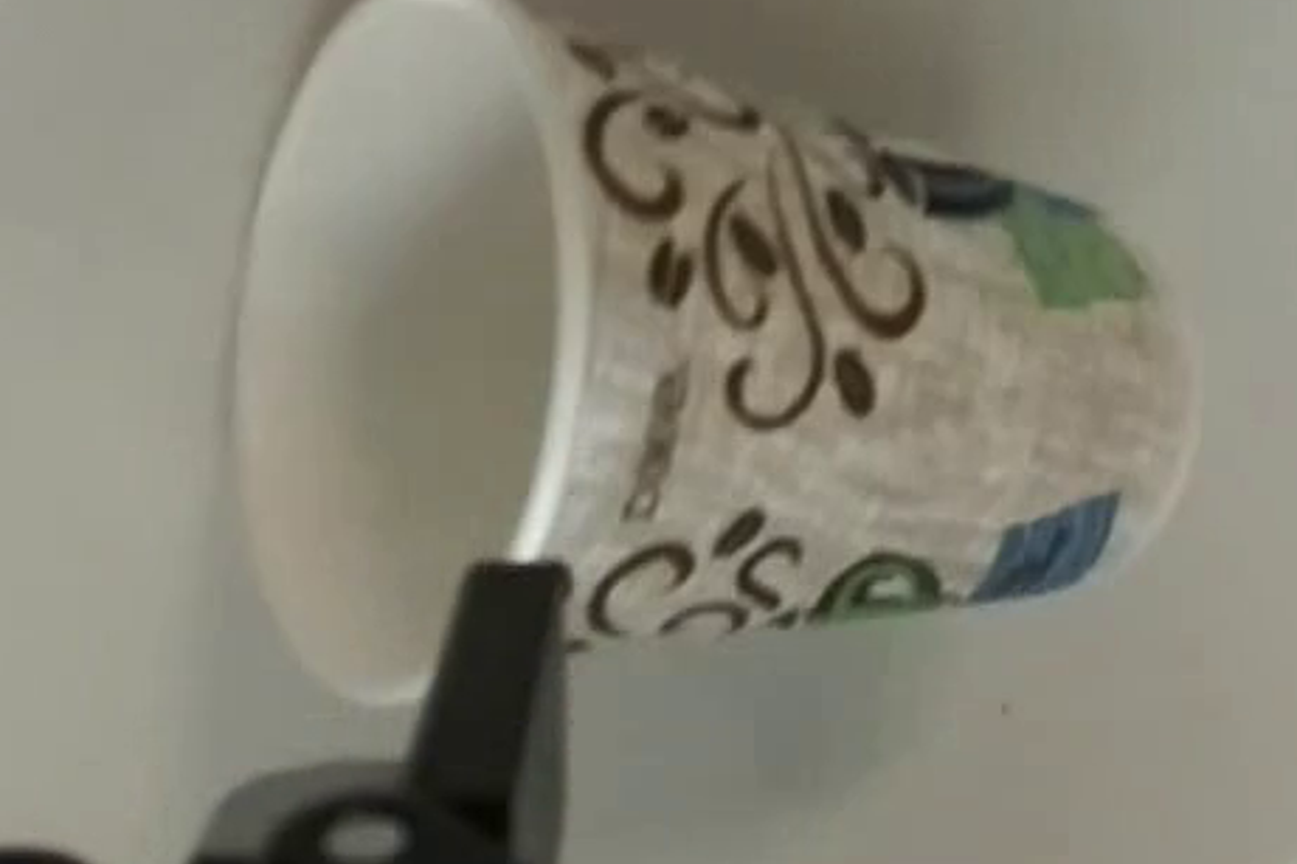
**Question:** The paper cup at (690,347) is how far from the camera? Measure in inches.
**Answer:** 9.0 inches.

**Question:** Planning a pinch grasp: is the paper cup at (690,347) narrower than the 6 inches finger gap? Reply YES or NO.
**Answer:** YES.

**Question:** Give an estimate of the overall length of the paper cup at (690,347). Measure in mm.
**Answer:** 125 millimetres.

